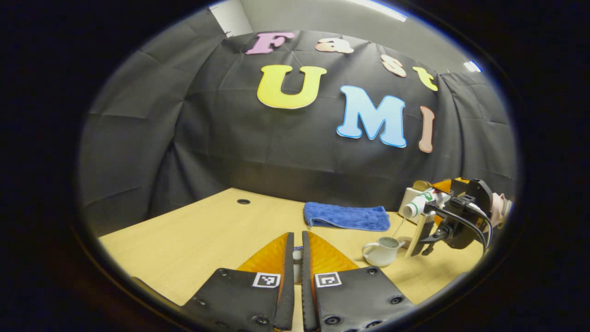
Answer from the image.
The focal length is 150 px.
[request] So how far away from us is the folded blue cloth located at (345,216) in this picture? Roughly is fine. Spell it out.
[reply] Five hundred forty-five millimetres.
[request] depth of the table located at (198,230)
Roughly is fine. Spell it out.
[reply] Three hundred six millimetres.
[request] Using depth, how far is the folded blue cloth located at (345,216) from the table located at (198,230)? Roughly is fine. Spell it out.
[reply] Five hundred twenty-one millimetres.
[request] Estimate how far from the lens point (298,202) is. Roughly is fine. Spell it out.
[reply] Seven hundred fifty-six millimetres.
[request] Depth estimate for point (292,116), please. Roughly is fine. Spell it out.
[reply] Seven hundred fourteen millimetres.
